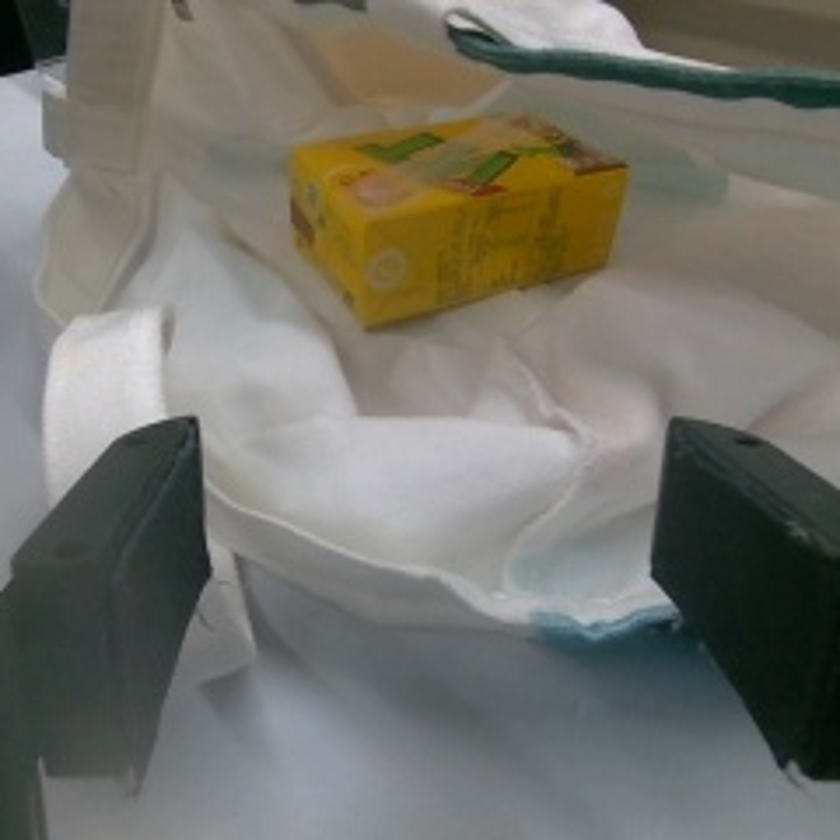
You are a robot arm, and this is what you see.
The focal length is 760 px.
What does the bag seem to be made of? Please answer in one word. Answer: Fabric
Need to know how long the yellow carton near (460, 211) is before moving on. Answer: It's 0.117 m long.
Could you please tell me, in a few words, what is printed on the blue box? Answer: The box is yellow, not blue; it has green markings and small dark text.
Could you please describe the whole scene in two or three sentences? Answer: A small printed box rests inside an open, crumpled bag that has a strap and some coloured trim. The bag lies on a pale surface, and the two dark jaws of a gripper reach in from the lower left and right.
